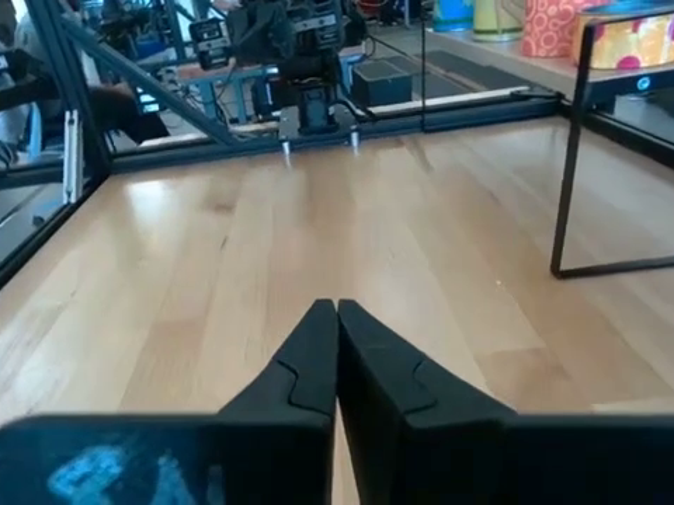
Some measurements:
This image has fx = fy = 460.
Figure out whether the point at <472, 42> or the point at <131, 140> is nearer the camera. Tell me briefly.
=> Should be the point at <472, 42>.
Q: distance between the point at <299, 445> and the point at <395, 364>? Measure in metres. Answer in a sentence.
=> It's about 0.04 meters.
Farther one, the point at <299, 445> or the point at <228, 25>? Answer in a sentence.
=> The point at <228, 25> is the farther one.
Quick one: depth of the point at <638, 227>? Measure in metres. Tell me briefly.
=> Close to 0.42 meters.
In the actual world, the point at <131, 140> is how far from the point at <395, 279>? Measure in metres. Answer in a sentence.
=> It's about 0.60 meters.
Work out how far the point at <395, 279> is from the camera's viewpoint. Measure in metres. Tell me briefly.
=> 0.39 meters.
